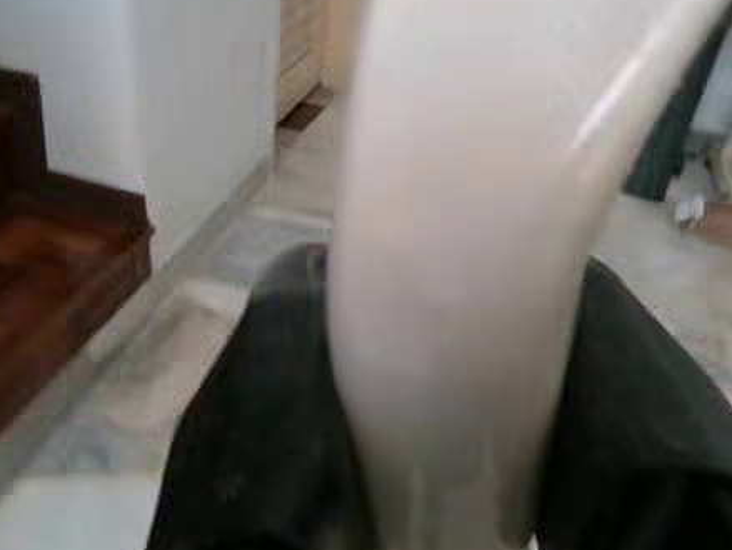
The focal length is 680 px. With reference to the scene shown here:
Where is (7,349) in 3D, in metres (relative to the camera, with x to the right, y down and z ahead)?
(-0.475, 0.098, 0.878)

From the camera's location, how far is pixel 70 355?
993 millimetres

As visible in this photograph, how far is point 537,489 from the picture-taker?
69mm

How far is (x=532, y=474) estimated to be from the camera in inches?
2.65

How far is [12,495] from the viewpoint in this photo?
0.911 m

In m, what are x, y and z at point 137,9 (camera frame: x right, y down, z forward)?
(-0.326, -0.380, 0.952)

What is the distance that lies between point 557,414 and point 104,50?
3.456ft

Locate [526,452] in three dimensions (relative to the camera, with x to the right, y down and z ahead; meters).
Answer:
(0.015, 0.017, 0.066)

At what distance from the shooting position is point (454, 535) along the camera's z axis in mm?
70

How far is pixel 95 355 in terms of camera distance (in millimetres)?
1067

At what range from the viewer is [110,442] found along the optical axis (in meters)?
1.003

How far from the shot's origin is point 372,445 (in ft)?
0.213

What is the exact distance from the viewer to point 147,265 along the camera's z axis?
118.0 centimetres
